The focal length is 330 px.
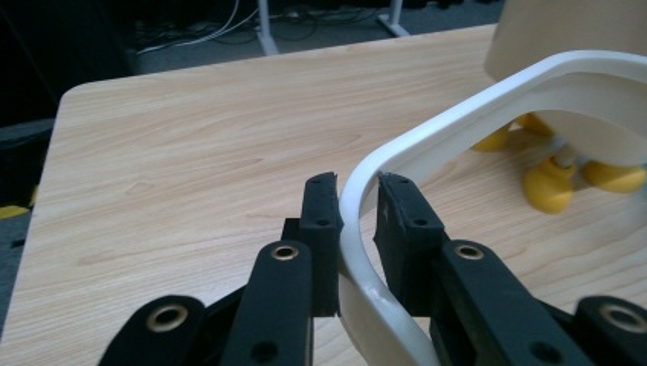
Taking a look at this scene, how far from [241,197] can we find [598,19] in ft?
0.850

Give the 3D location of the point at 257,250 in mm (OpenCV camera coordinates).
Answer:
(-49, 48, 239)

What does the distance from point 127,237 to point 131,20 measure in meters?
1.814

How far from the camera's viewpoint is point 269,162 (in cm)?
29.6

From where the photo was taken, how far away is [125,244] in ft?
0.781

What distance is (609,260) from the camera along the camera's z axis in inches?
9.55

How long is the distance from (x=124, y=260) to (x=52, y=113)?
1.241 meters

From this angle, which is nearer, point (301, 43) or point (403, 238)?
point (403, 238)

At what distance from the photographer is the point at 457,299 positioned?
6.1 cm

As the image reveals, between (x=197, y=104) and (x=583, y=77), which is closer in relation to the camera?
(x=583, y=77)

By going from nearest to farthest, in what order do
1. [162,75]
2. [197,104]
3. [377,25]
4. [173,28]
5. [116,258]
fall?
[116,258] < [197,104] < [162,75] < [173,28] < [377,25]

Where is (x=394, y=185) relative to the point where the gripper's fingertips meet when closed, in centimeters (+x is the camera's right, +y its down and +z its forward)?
(1.0, -0.7, -2.1)

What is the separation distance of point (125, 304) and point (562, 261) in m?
0.304

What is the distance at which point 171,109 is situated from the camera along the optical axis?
1.115ft

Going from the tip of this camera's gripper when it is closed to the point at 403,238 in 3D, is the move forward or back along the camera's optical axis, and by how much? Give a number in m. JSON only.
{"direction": "back", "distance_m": 0.039}

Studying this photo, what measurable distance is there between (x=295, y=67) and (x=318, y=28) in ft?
5.361

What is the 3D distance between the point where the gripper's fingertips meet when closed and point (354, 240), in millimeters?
27

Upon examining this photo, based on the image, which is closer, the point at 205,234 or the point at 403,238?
the point at 403,238

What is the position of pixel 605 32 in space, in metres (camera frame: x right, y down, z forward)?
(0.158, -0.085, 0.185)

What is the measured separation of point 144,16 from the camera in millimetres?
1700

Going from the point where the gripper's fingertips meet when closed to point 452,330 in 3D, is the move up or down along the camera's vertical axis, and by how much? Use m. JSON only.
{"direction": "down", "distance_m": 0.022}

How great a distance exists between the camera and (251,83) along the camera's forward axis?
376mm

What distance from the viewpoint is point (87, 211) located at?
10.05 inches

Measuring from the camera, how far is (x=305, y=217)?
0.080 meters

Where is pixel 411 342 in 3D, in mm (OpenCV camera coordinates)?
(18, 32, 67)

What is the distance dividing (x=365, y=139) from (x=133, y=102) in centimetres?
24.5

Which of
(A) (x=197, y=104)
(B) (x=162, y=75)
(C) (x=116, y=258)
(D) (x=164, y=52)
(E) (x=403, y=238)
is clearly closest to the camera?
(E) (x=403, y=238)
